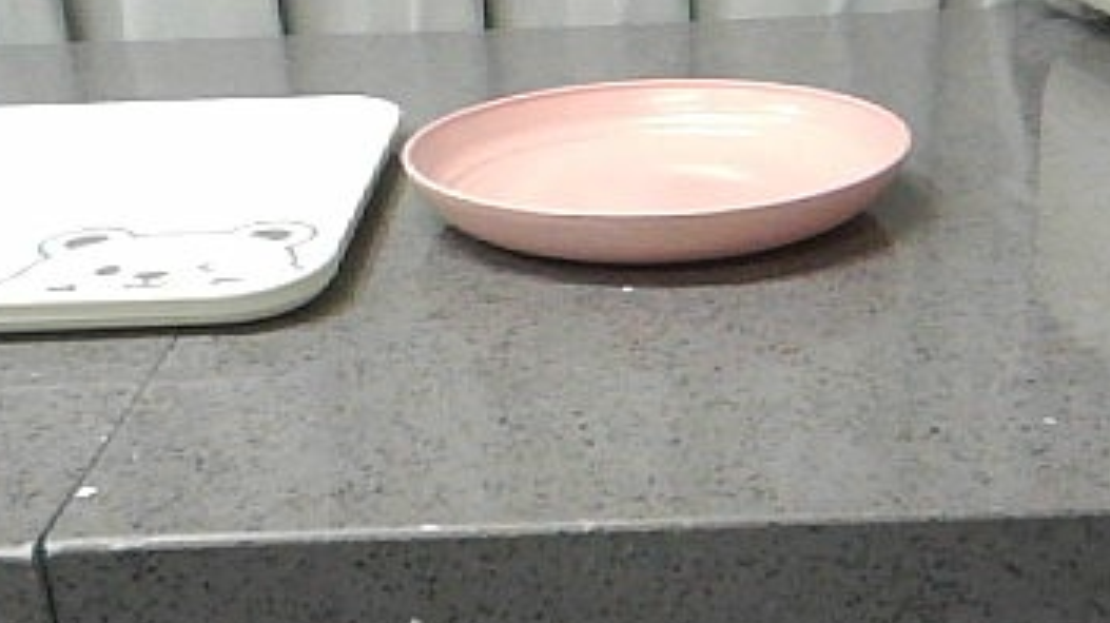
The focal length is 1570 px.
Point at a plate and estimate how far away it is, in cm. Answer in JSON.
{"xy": [637, 172], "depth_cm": 65.3}
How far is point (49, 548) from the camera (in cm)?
40.0
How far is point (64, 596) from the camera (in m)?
0.403
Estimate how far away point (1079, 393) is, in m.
0.457
